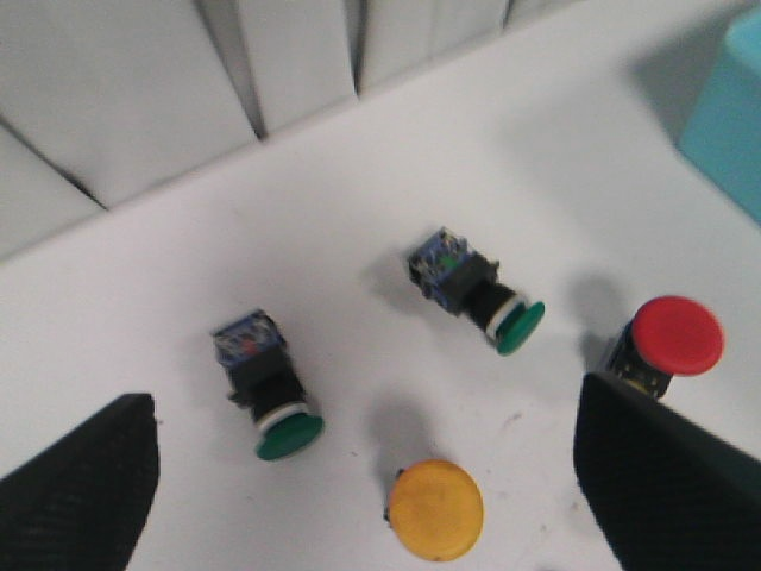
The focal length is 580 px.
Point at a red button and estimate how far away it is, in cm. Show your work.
Pixel: (678, 336)
Opposite edges: (633, 335), (722, 335)
Size in the image = 722 − 633 = 89 px
Actual size ≈ 3.9 cm
Depth = focal length × actual size / size in the image = 580 × 3.9 / 89 = 25.4 cm
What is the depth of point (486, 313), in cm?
32.4
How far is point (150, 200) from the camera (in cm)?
40.3
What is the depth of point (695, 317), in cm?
27.0
